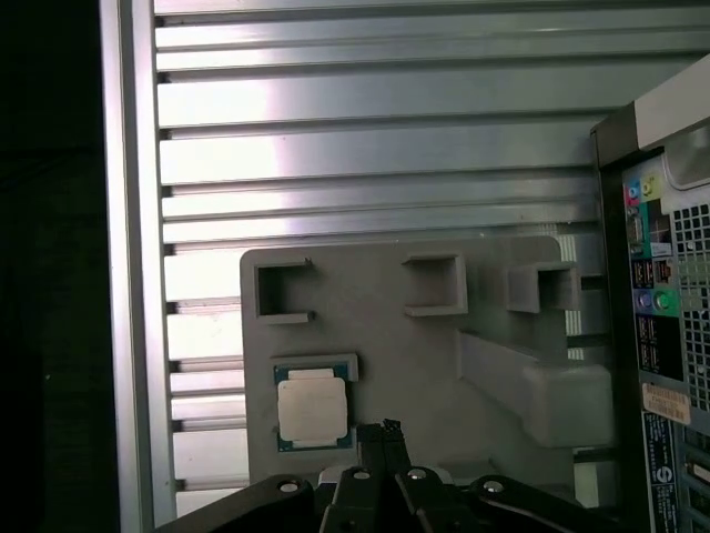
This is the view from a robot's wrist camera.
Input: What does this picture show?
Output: A black gripper is above a grey fixture holding a processor chip on a ribbed metal surface, with part of a computer case at the right.
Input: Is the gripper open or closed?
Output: It looks closed.
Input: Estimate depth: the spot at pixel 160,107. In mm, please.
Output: The spot at pixel 160,107 sits about 303 millimetres away.
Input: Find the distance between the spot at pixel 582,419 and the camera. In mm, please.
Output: Roughly 156 millimetres.
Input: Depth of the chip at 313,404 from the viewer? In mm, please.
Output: Looks like 277 millimetres.
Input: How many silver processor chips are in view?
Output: There is one silver processor chip.
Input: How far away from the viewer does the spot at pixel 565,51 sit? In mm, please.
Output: Roughly 311 millimetres.
